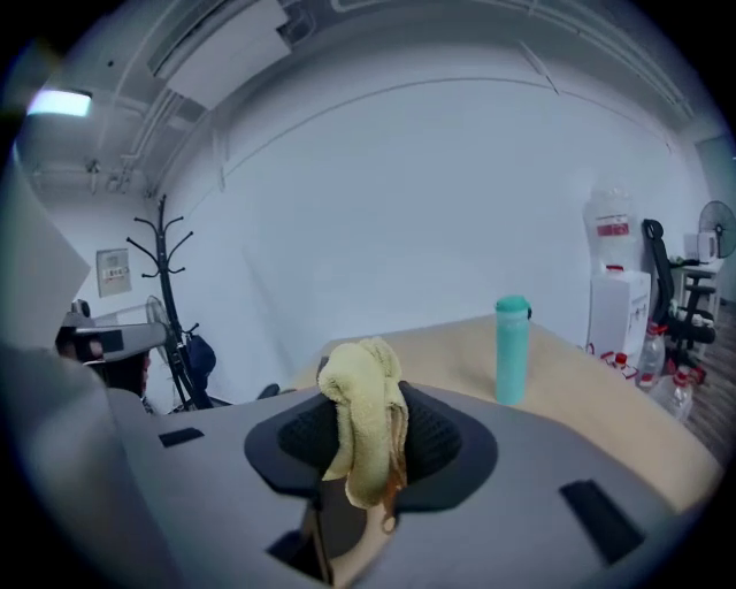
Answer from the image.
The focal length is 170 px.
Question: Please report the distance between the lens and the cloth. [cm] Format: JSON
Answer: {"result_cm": 8.0}

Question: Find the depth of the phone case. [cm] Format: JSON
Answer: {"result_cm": null}

